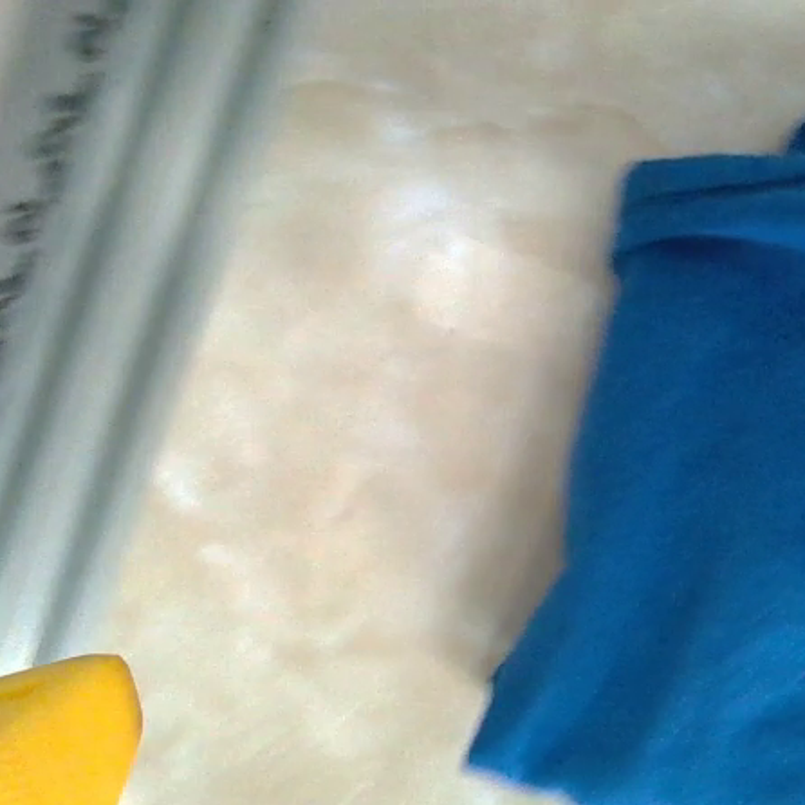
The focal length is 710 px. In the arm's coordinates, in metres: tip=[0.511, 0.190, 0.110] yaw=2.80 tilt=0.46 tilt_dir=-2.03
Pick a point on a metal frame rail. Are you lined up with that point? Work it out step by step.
Metal frame rail: pixel (65, 271)
Where the gripper would land: (469, 569)
Gap right in the picture ≈ -0.106 m
Gap up in the picture ≈ 0.077 m
Picture right, in the arm's axes = (cos(yaw), sin(yaw)) = (cos(2.80), sin(2.80)) = (-0.942, 0.335)
Picture up, in the arm's axes = (-sin(yaw), cos(yaw)) = (-0.335, -0.942)
Move = gap right * picture right + gap up * picture up = -0.106 * (-0.942, 0.335) + 0.077 * (-0.335, -0.942) = (0.074, -0.108) m
Target = tip + move = (0.511, 0.190) + (0.074, -0.108) = (0.585, 0.082) m
Length of the move = sqrt(0.074^2 + (-0.108)^2) = 0.131 m
Lined up (within 0.02 m)? 0.131 >= 0.02, so no
